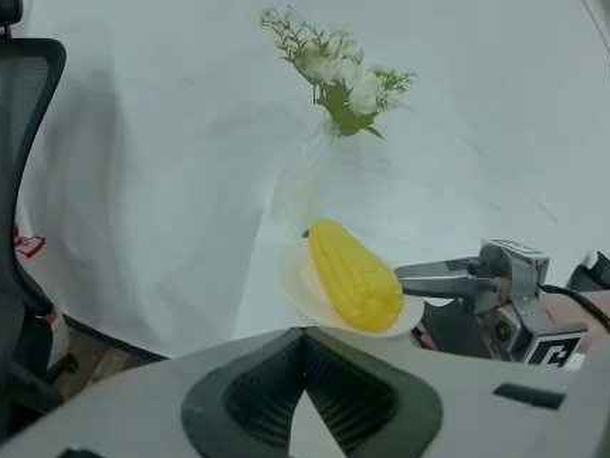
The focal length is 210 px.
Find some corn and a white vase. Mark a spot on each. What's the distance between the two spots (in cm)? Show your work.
Corn: pixel (363, 292), depth ≈ 12.7 cm
White vase: pixel (294, 199), depth ≈ 32.1 cm
Difference in the image plane ≈ 9.4 cm
Depth difference = 32.1 - 12.7 = 19.4 cm
Straight-line distance = sqrt(difference in the image plane^2 + depth difference^2) = sqrt(9.4^2 + 19.4^2) = 21.6 cm
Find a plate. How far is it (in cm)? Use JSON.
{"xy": [317, 302], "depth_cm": 16.1}
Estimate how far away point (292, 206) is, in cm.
32.5
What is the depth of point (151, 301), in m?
0.590
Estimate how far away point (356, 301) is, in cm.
12.8
